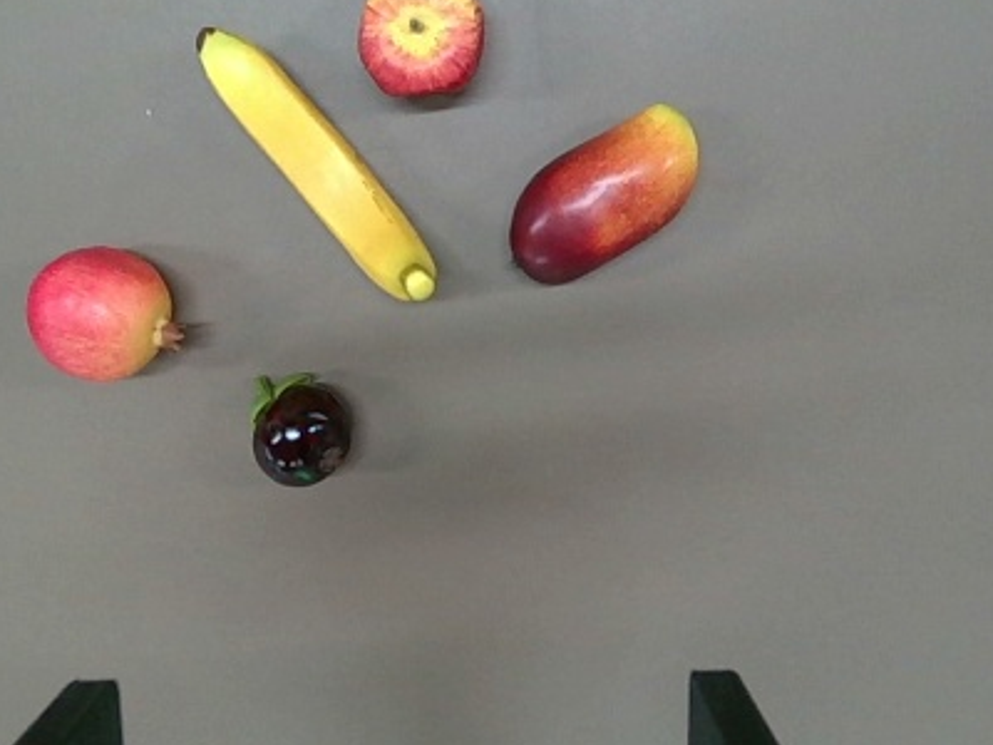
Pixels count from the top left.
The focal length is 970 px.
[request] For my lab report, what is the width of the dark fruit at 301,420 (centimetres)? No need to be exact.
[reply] 6 cm.
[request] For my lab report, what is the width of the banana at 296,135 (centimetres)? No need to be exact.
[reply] 4 cm.
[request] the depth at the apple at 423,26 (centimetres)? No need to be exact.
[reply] 49 cm.
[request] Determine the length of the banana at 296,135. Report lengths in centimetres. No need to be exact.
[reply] 19 cm.
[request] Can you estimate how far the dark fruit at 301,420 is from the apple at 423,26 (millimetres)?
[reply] 229 mm.
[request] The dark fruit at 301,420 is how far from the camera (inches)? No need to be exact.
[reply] 22 in.
